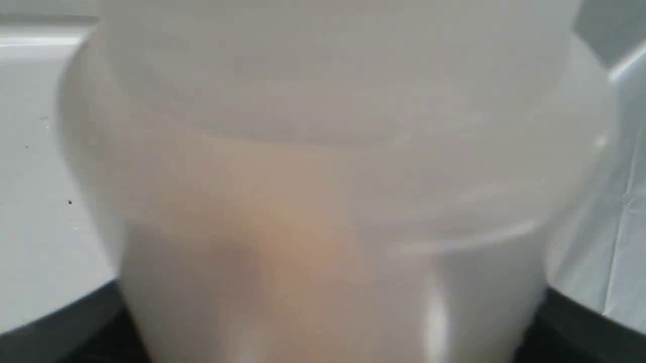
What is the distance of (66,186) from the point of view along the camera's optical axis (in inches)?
10.45

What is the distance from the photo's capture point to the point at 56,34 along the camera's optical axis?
9.89 inches

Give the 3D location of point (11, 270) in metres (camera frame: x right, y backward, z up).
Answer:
(-0.165, -0.239, -0.053)

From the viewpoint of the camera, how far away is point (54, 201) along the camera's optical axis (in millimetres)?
259

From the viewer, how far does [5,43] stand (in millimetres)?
225

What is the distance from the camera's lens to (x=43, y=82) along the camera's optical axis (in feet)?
0.81

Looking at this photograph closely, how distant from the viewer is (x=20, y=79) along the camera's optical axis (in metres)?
0.23

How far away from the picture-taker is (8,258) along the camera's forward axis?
0.778ft

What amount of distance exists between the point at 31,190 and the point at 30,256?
0.04 metres

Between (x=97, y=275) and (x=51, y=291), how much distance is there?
32 millimetres

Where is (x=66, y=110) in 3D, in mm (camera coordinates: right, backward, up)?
(-148, -261, 35)

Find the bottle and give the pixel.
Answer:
(323, 176)

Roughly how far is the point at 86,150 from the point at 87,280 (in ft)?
0.27

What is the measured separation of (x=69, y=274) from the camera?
27.3cm
